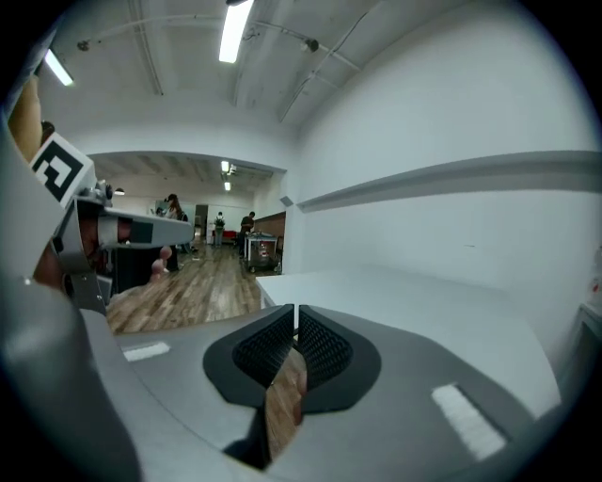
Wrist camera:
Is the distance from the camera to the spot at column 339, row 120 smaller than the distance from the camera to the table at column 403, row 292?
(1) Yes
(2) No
(2)
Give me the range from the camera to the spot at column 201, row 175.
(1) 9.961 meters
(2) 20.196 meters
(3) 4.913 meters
(3)
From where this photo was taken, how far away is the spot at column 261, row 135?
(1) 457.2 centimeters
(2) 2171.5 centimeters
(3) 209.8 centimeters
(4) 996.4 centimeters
(3)
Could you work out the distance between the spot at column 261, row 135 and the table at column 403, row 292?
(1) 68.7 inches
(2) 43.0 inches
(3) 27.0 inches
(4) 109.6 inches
(4)
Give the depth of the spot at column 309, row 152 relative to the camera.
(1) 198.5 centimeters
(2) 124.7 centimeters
(1)
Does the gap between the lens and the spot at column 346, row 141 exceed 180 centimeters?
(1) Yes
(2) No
(2)
